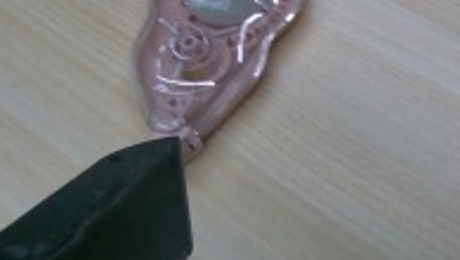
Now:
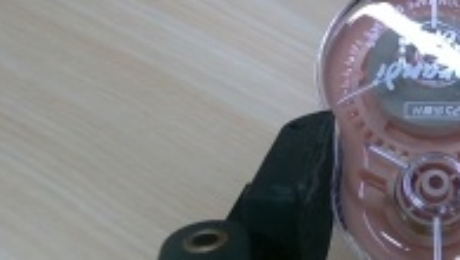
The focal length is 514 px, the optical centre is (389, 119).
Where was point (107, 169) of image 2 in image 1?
[269, 118]
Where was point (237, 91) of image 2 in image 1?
[399, 45]
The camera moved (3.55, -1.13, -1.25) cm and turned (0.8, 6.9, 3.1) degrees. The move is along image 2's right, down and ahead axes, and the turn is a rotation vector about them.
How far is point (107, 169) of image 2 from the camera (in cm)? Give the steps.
Same point in image 1: (269, 118)
Lens distortion: small
Corrected for the turn = (269, 118) rotated by (-0.8, -6.9, -3.1) degrees = (202, 134)
Disparity in x = 202 - 107 = 95 px
Pixels from centre = 202 - 389 = -187 px
Depth = (focal length · move right - pixels from centre · move ahead) / disparity = (514 · 3.55 - (-187) · (-1.25)) / 95 = (1824.7 - 233.75) / 95 = 1590.95 / 95 = 16.7 cm
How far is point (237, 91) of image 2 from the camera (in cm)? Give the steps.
Same point in image 1: (399, 45)
Lens distortion: small
Corrected for the turn = (399, 45) rotated by (-0.8, -6.9, -3.1) degrees = (333, 53)
Disparity in x = 333 - 237 = 96 px
Pixels from centre = 333 - 389 = -56 px
Depth = (focal length · move right - pixels from centre · move ahead) / disparity = (514 · 3.55 - (-56) · (-1.25)) / 96 = (1824.7 - 70) / 96 = 1754.7 / 96 = 18.3 cm
